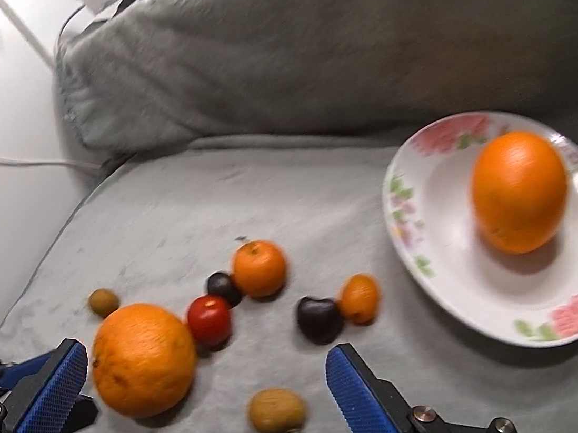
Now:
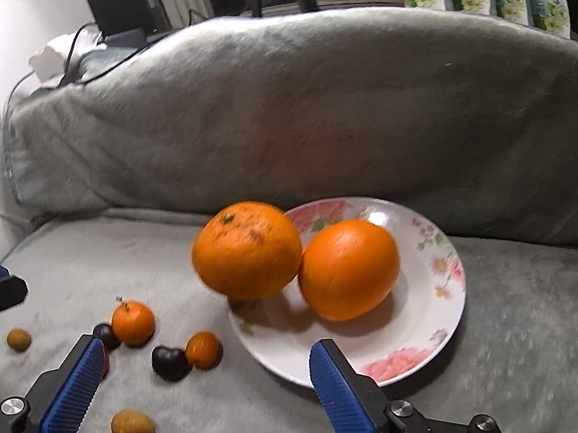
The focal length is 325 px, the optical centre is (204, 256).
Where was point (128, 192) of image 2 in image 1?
[220, 117]
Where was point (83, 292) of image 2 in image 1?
[180, 236]
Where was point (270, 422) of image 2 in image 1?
[451, 390]
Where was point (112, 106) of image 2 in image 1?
[197, 10]
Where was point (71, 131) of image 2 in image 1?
[142, 54]
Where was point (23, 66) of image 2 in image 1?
[70, 3]
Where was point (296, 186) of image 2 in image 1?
[434, 96]
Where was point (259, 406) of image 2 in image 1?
[436, 370]
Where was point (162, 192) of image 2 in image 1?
[266, 111]
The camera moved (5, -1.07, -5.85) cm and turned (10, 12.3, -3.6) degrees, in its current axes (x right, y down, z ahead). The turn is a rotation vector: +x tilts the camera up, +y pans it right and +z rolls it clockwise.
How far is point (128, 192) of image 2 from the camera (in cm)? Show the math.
In image 1: (220, 117)
Lens distortion: too large to triangulate
Estimated depth: about 40.6 cm
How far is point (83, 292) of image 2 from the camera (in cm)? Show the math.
In image 1: (180, 236)
Lens distortion: too large to triangulate
Estimated depth: about 34.3 cm
